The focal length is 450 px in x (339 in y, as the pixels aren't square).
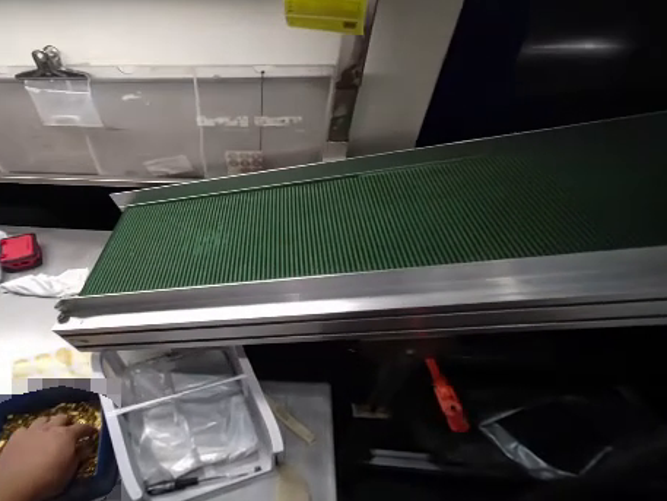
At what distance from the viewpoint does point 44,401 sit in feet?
1.85

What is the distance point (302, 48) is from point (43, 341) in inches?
30.76

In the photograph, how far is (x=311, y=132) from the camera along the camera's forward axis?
30.25 inches

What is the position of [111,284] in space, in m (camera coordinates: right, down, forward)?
(-0.345, 0.073, 0.664)

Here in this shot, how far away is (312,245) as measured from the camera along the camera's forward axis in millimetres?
724

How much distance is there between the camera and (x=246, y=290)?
520mm

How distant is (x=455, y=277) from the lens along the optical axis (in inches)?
20.90

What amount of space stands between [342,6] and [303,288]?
0.41 metres

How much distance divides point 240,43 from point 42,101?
37.0 centimetres

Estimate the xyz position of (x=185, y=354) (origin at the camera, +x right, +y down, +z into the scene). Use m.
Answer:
(-0.261, 0.242, 0.790)

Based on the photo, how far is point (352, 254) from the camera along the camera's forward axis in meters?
0.73

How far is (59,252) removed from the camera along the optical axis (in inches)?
36.06

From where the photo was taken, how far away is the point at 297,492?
2.057 ft

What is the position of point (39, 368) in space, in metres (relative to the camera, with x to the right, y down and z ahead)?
(-0.494, 0.268, 0.707)

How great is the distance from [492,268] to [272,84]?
48.3 cm

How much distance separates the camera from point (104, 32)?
0.60m
